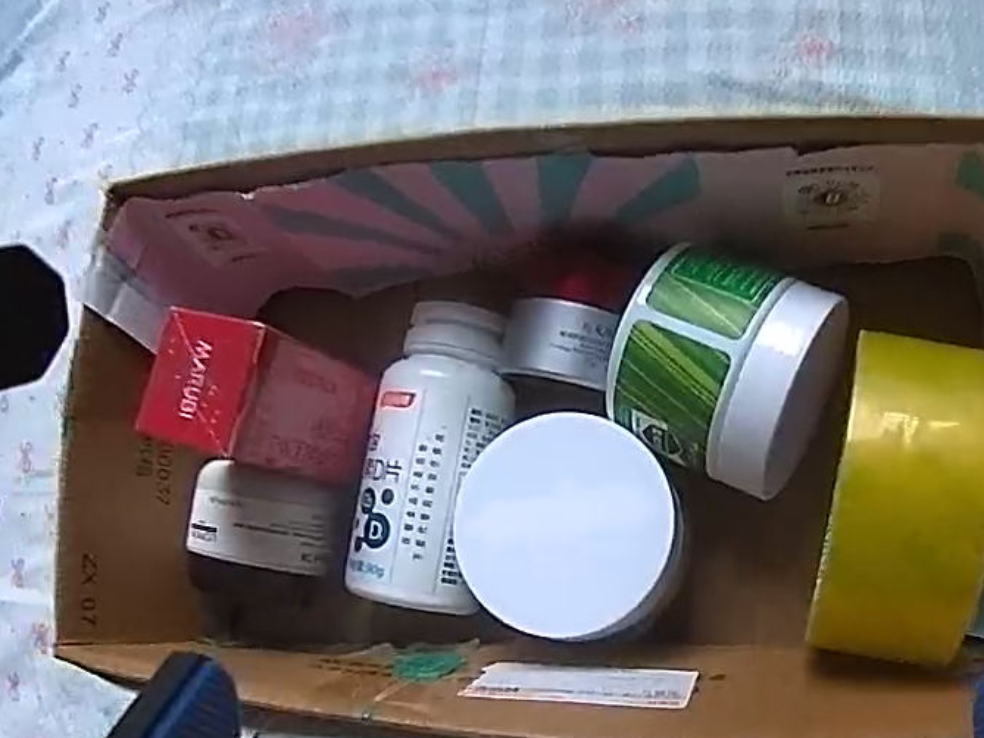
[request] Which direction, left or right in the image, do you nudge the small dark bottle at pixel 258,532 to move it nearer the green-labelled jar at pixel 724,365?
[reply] right
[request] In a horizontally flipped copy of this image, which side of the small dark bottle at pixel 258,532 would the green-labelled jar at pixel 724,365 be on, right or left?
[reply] left
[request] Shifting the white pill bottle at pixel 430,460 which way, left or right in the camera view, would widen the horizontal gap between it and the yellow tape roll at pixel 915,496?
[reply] left
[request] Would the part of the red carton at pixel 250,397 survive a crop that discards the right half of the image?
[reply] yes
